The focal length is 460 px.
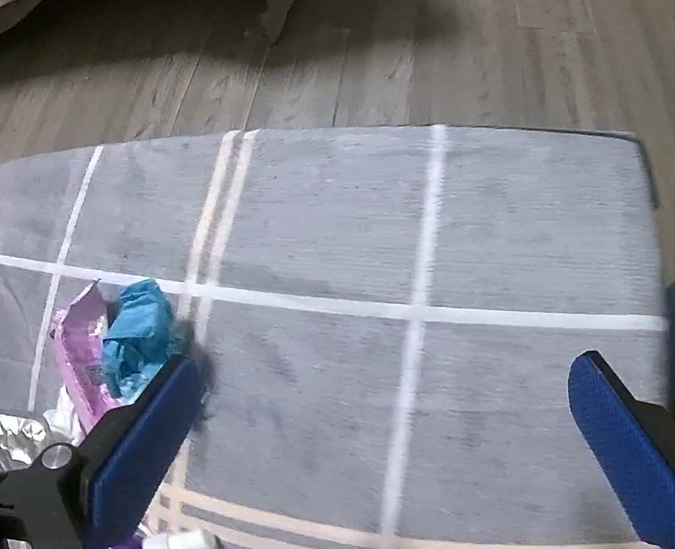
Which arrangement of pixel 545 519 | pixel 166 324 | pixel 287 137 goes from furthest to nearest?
pixel 287 137 > pixel 166 324 > pixel 545 519

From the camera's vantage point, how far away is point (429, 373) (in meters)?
0.215

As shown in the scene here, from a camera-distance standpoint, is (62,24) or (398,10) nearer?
(398,10)

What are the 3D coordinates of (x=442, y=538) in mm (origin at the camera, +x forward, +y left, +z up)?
(189, -47, -128)

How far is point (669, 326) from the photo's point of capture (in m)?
0.188

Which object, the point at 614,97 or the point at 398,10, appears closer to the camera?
the point at 614,97

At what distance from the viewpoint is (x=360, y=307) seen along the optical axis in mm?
232

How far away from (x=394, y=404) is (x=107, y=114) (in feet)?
2.200

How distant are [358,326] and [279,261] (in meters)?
0.057

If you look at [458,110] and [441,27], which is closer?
[458,110]

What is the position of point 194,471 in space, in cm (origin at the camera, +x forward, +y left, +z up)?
(22.6, 8.0, -10.8)

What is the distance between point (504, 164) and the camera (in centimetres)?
23.4

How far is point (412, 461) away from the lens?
8.03 inches

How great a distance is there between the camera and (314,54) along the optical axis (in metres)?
0.590

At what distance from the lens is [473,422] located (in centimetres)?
20.3

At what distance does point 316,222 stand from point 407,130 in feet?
0.246

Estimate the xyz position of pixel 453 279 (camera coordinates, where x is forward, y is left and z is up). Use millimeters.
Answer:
(225, -58, -3)

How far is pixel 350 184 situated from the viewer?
25.2 centimetres

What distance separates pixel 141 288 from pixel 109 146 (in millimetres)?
147

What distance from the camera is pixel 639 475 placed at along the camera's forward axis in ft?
0.222

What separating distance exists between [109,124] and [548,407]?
0.708m

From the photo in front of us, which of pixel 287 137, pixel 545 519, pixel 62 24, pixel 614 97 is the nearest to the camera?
pixel 545 519

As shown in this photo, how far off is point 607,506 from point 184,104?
0.669 metres
